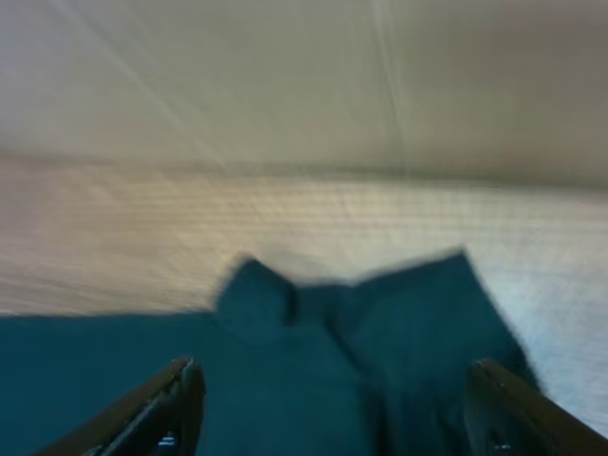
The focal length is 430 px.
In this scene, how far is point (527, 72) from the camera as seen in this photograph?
0.614 feet

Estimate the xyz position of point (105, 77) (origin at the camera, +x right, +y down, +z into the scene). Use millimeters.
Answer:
(-119, -91, 262)

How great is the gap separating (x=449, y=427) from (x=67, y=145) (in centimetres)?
36.3

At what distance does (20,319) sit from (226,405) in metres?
0.19

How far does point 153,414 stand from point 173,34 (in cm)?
19.6

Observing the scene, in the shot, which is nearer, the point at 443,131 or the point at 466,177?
the point at 443,131

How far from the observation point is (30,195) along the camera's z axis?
1.287ft

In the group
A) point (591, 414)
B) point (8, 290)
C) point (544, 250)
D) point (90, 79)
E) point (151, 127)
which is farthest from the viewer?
point (8, 290)

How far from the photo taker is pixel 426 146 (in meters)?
0.26

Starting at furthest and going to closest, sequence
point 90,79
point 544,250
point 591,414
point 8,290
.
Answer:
point 8,290 → point 90,79 → point 544,250 → point 591,414

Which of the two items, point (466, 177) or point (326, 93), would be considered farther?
point (466, 177)

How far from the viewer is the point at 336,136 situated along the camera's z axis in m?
0.27

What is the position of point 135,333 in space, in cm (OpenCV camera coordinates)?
(-11.4, 7.2, 29.7)

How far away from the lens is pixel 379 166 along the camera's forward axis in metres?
0.29

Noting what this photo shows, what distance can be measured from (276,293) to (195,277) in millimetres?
71

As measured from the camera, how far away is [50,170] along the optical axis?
0.40 metres

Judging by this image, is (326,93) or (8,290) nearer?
(326,93)

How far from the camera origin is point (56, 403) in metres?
0.29

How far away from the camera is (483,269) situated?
0.25m

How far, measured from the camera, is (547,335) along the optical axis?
221mm

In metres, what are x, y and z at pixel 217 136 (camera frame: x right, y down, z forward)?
(-0.060, -0.064, 0.302)

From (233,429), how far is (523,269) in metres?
0.19

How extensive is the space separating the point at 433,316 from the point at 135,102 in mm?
231
